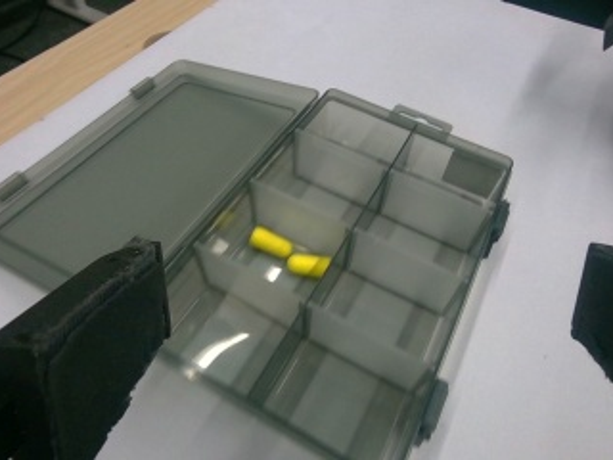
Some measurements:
Checking: how far is the surface at x=190, y=428 from the surface at x=516, y=365? Reply in plain English.
Roughly 0.172 m.
Find how much deeper the surface at x=175, y=135 is than the surface at x=355, y=403 in this image. Reply in plain English.
0.103 m.
If you measured from the camera, would the surface at x=408, y=232 or the surface at x=190, y=428 be closer? Reply in plain English.
The surface at x=190, y=428, I think.
i need the depth for the surface at x=516, y=365
Reply in plain English.
Roughly 0.220 m.
From the camera, how far is the surface at x=410, y=284? Reply in plain English.
Approximately 0.224 m.
How far does the surface at x=483, y=48 lie from the point of view of this shot? Reply in plain English.
Close to 0.393 m.
How far would I have to move to get from the surface at x=355, y=403 to the surface at x=408, y=232 in a straight line? Reply in plain English.
Straight line: 0.112 m.
How distant is the surface at x=483, y=48 from the surface at x=175, y=135? Reply in plain English.
Approximately 0.301 m.
